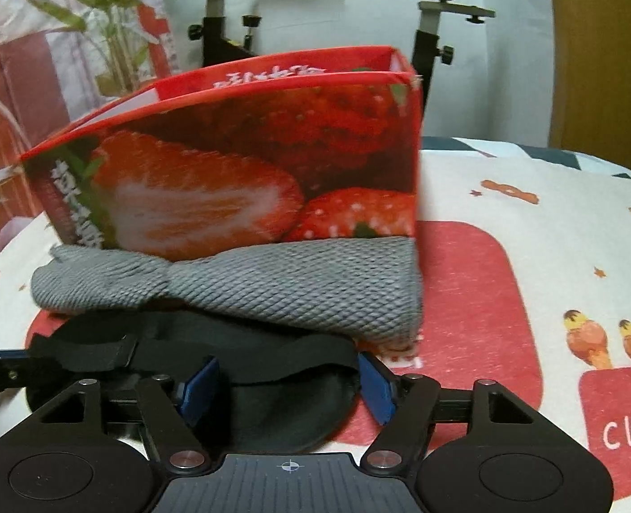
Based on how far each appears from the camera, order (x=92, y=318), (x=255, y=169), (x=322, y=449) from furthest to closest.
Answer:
(x=92, y=318) > (x=255, y=169) > (x=322, y=449)

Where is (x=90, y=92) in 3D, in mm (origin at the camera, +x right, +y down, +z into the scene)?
(-434, -340, 495)

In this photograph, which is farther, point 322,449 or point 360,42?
point 360,42

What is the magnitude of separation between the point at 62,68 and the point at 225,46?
19.86 inches

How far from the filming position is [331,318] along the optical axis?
0.16 metres

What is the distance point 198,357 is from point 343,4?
117.9cm

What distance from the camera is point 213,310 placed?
18.1 centimetres

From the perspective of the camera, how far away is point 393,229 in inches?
6.95

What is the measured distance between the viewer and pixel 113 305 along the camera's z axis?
193 mm

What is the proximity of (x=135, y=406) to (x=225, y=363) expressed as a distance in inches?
2.84

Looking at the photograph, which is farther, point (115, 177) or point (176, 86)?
point (176, 86)

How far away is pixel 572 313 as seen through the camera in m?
0.17

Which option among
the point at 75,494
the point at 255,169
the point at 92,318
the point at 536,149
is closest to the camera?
the point at 75,494

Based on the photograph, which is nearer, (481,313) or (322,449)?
(322,449)

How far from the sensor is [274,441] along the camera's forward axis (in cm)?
11.8

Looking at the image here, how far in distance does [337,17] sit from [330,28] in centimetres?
4.9

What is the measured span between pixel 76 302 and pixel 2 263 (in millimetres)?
292

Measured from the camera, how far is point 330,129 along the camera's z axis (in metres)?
0.15

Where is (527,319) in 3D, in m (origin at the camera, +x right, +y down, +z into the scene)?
(0.131, 0.035, 0.174)

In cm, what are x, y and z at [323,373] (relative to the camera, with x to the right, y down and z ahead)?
(0.4, 4.9, 13.7)

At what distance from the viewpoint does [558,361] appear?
0.15 m

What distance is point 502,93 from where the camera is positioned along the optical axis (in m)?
0.83

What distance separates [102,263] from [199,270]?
0.09 metres
